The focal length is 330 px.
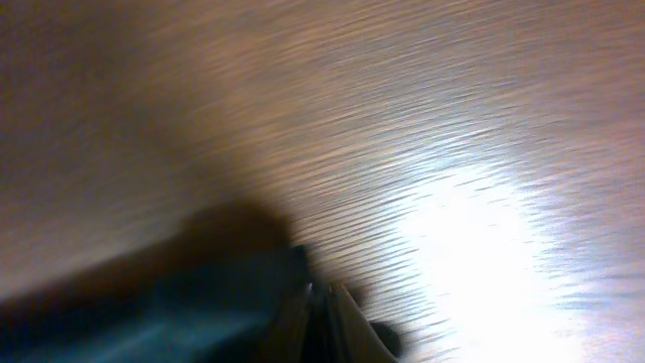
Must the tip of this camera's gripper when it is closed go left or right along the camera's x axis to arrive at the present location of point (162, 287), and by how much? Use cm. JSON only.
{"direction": "left", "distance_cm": 5.0}

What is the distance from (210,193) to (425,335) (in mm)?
104

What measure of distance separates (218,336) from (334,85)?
0.276ft

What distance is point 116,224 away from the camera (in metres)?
0.101

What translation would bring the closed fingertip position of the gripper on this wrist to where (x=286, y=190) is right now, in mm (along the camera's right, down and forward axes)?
(-10, -32, 10)

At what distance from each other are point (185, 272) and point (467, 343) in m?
0.119

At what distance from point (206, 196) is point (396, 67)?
0.070 m

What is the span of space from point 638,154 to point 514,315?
0.077 metres

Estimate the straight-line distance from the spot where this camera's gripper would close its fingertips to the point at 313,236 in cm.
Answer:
2.3

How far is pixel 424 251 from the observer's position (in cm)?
12.0

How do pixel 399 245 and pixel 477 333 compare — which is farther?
pixel 477 333

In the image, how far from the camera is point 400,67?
0.096 m

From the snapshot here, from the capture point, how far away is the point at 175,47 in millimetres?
86

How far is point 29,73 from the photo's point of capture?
3.31 inches

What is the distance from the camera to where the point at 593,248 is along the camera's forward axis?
5.13 inches

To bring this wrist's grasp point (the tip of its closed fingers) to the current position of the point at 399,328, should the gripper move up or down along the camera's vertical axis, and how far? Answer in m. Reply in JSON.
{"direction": "down", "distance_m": 0.025}

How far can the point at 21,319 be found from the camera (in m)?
0.108

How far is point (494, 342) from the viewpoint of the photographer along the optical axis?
0.142 metres

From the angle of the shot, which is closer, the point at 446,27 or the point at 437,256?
the point at 446,27

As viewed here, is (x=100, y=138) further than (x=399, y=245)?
No

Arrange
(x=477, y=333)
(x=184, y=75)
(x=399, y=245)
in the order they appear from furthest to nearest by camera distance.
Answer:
(x=477, y=333) → (x=399, y=245) → (x=184, y=75)

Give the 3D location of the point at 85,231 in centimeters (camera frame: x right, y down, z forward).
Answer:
(-7.3, 1.6, 10.0)

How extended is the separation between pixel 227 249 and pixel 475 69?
0.319 feet

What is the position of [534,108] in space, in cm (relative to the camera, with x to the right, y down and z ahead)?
(7.0, -2.3, 10.6)

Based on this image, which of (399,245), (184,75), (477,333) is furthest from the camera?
(477,333)

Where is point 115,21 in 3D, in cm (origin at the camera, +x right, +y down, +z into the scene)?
(-5.2, -4.0, 8.2)

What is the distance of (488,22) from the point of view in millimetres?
95
